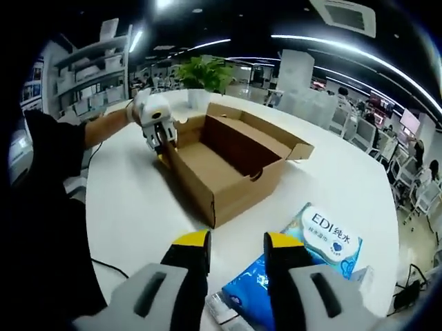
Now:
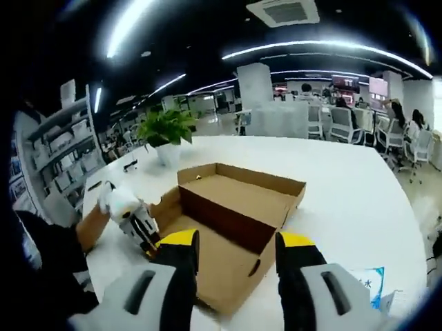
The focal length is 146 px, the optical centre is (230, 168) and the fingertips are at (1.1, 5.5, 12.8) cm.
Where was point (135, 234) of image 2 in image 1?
[155, 137]
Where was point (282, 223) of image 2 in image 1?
[287, 156]
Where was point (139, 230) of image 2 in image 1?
[158, 136]
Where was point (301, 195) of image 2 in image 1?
[308, 152]
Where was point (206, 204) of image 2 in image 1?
[227, 132]
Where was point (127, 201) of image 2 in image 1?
[162, 104]
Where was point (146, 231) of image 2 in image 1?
[166, 137]
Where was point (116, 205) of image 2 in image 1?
[151, 104]
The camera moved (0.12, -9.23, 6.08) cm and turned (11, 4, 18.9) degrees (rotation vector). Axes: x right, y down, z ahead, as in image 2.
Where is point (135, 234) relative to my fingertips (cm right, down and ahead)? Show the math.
Match in image 1: (155, 137)
Lens distortion: too large to triangulate
Depth by eye ≈ 23.6 cm
Right of the camera ≈ -19.8 cm
Down from the camera ≈ 13.8 cm
Offset = (right, down, depth) − fingertips = (-19.8, 13.8, 23.6) − (1.1, 5.5, 12.8) = (-20.9, 8.3, 10.8) cm
If I closed now, would that point be between the fingertips? no
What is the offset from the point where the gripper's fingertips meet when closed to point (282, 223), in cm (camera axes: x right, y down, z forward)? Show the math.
Match in image 1: (287, 156)
Lens distortion: too large to triangulate
Depth by eye ≈ 21.3 cm
Right of the camera ≈ 8.5 cm
Down from the camera ≈ 8.9 cm
Offset = (right, down, depth) − fingertips = (8.5, 8.9, 21.3) − (1.1, 5.5, 12.8) = (7.4, 3.4, 8.5) cm
If I closed now, would that point be between the fingertips? no
